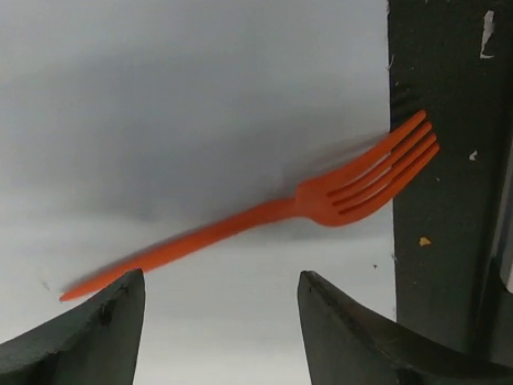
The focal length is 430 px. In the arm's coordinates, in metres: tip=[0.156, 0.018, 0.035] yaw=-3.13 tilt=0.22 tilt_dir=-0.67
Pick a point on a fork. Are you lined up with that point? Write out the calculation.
Fork: pixel (254, 218)
Going straight down, the gripper lands at: (233, 235)
Error right in the picture ≈ 0.008 m
Error up in the picture ≈ 0.010 m
Picture right, in the arm's axes = (cos(yaw), sin(yaw)) = (cos(-3.13), sin(-3.13)) = (-1.000, -0.012)
Picture up, in the arm's axes = (-sin(yaw), cos(yaw)) = (0.012, -1.000)
Move = error right × picture right + error up × picture up = 0.008 × (-1.000, -0.012) + 0.010 × (0.012, -1.000) = (-0.008, -0.010) m
New position = tip + move = (0.156, 0.018) + (-0.008, -0.010) = (0.148, 0.008) m
Length of the move = √((-0.008)² + (-0.010)²) = 0.013 m
Lined up (within 0.02 m)? 0.013 < 0.02, so yes
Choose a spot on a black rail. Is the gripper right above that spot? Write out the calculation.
Black rail: pixel (441, 187)
Going straight down, the gripper lands at: (233, 235)
Error right in the picture ≈ 0.071 m
Error up in the picture ≈ 0.025 m
Picture right, in the arm's axes = (cos(yaw), sin(yaw)) = (cos(-3.13), sin(-3.13)) = (-1.000, -0.012)
Picture up, in the arm's axes = (-sin(yaw), cos(yaw)) = (0.012, -1.000)
Move = error right × picture right + error up × picture up = 0.071 × (-1.000, -0.012) + 0.025 × (0.012, -1.000) = (-0.071, -0.026) m
New position = tip + move = (0.156, 0.018) + (-0.071, -0.026) = (0.085, -0.008) m
Length of the move = √((-0.071)² + (-0.026)²) = 0.076 m
Lined up (within 0.02 m)? 0.076 ≥ 0.02, so no
